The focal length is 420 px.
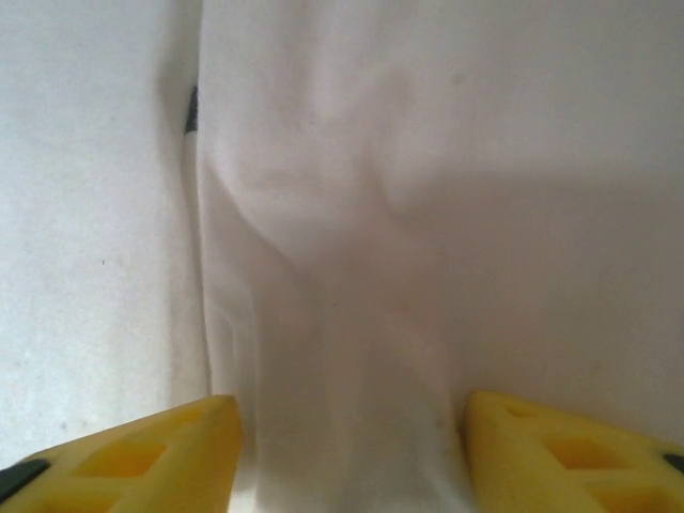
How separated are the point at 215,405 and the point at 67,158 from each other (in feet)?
0.263

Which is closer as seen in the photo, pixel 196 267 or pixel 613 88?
pixel 613 88

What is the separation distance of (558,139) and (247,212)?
0.072 meters

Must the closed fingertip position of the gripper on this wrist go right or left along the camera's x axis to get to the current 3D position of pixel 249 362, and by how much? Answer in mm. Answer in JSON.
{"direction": "left", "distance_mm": 24}

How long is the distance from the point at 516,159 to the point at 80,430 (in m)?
0.135

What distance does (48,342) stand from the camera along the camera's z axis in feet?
0.392

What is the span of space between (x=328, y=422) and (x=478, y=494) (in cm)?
3.5

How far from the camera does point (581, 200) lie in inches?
3.47

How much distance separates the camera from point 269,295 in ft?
0.325

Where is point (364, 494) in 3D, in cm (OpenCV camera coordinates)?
(0.5, 5.1, 9.3)

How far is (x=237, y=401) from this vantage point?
102 millimetres

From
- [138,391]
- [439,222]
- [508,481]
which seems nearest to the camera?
[508,481]

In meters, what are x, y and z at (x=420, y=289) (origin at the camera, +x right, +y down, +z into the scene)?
(0.018, 0.006, 0.096)

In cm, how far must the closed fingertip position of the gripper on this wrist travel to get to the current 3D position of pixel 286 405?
1.6

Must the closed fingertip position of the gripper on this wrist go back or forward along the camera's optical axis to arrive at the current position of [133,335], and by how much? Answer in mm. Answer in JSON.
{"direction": "forward", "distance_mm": 21}

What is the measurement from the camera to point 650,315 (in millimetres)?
87

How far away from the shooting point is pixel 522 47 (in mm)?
88

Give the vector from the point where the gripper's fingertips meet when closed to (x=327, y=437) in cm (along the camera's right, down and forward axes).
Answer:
(-0.5, 0.6, 0.3)

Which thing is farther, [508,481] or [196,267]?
[196,267]

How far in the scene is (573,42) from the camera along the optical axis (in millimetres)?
86

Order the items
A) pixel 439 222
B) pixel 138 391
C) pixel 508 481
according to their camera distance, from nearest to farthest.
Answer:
1. pixel 508 481
2. pixel 439 222
3. pixel 138 391

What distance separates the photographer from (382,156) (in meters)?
0.096

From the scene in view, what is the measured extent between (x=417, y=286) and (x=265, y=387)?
0.043 metres

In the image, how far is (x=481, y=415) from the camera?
8.4 centimetres

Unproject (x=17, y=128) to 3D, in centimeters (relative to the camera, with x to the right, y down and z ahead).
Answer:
(-9.0, -3.7, 11.6)

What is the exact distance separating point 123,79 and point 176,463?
94 mm
